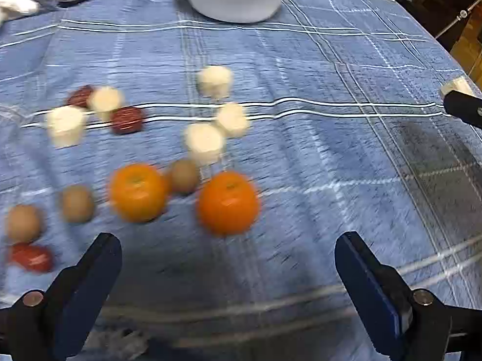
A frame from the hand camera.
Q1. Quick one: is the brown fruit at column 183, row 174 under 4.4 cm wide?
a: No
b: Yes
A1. b

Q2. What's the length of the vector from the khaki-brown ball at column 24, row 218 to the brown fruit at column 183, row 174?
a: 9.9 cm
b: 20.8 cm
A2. a

